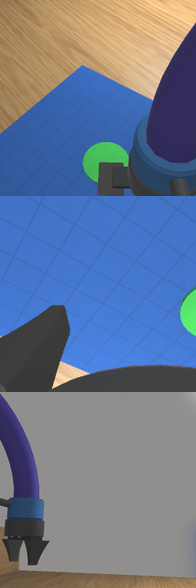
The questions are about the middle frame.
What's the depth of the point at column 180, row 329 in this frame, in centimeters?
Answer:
31.3 cm, roughly.
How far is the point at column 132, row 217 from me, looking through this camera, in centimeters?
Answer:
Maybe 23.8 cm.
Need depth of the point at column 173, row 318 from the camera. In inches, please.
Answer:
The depth is 12.0 in.
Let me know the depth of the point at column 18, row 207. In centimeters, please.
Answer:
The point at column 18, row 207 sits about 25.9 cm away.
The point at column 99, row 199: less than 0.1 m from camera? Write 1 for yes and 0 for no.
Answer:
0
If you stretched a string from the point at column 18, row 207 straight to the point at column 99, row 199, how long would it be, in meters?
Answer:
About 0.076 m apart.
